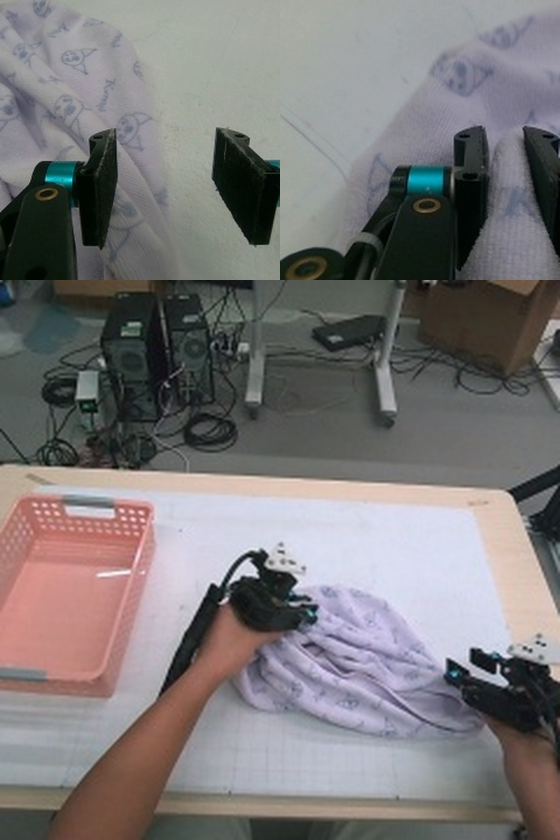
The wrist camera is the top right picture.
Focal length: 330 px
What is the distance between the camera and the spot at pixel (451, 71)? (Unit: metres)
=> Approximately 0.159 metres.
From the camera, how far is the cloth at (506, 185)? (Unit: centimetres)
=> I'd estimate 9.1 centimetres.
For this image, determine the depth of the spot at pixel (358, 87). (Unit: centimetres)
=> 19.2 centimetres or so.
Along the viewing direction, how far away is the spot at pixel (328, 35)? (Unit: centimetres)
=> 21.4 centimetres.
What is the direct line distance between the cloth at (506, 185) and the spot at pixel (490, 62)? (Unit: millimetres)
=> My estimate is 85 millimetres.
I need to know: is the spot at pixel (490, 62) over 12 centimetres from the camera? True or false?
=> true
